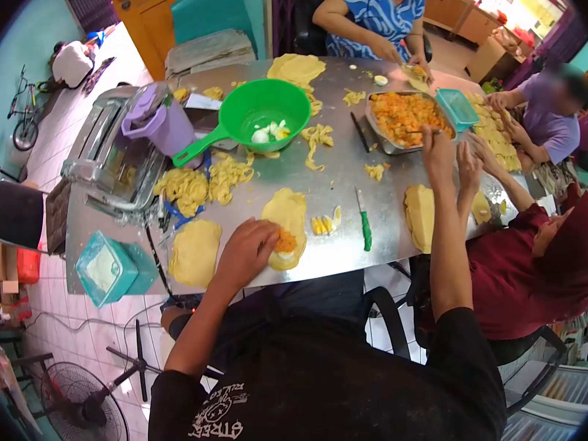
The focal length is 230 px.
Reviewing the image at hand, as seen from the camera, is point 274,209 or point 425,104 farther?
point 425,104

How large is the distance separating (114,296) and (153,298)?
2.766 ft

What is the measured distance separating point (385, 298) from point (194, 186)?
20.50 inches

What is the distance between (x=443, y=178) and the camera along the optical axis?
350mm

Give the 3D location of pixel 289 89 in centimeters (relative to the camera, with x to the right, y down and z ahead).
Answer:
(-1.2, -30.4, 46.4)

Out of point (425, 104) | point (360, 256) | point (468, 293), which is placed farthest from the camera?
point (425, 104)

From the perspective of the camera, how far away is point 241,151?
52.5cm

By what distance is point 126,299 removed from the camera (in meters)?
1.017

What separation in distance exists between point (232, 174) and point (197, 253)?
19.1 centimetres

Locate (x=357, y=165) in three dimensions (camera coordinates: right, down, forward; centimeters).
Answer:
(15.5, -13.5, 53.3)

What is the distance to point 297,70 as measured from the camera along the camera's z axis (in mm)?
578

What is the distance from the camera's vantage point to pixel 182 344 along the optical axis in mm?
329

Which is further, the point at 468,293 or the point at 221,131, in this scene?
the point at 221,131

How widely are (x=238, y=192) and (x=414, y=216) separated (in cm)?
41.9

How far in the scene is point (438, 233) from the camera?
0.350 metres

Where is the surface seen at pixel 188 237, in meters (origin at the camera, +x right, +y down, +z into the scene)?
(-0.235, 0.037, 0.464)

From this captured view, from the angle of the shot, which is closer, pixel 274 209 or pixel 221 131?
pixel 221 131

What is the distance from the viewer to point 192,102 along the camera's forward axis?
0.536 metres

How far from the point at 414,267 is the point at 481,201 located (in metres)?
0.319

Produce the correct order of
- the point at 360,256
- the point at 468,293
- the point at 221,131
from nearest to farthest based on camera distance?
the point at 468,293, the point at 221,131, the point at 360,256

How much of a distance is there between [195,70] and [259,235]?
0.820 metres

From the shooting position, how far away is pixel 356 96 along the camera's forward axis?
0.579 metres

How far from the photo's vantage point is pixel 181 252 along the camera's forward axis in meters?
0.454
